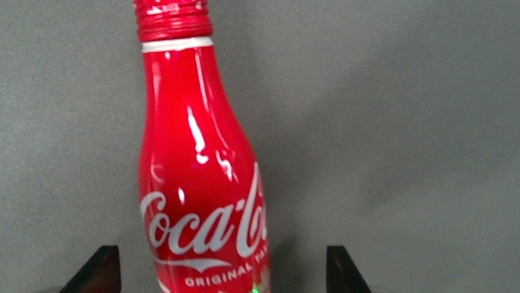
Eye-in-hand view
**Distance of the bottle from the gripper fingertips?
Options: 86 mm | 12 mm | 23 mm | 45 mm**
45 mm

